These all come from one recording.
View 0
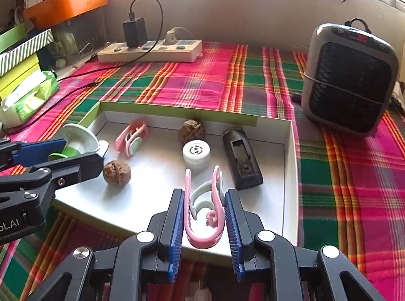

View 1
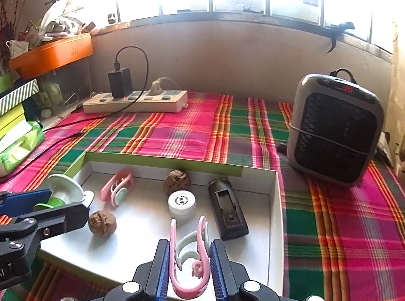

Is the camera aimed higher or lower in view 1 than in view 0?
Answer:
higher
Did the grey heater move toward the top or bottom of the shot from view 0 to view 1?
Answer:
bottom
